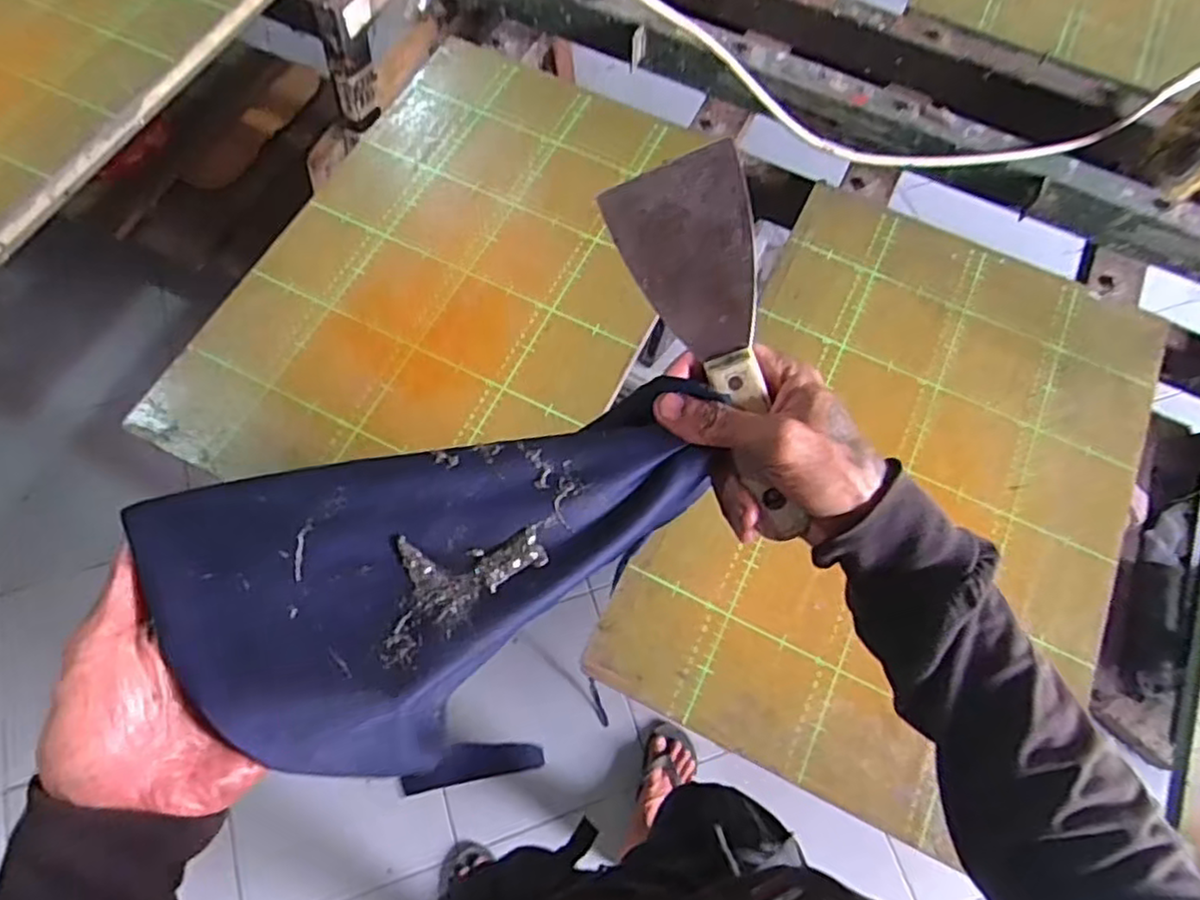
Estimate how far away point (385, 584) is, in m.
0.30
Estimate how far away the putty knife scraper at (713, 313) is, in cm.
35.4
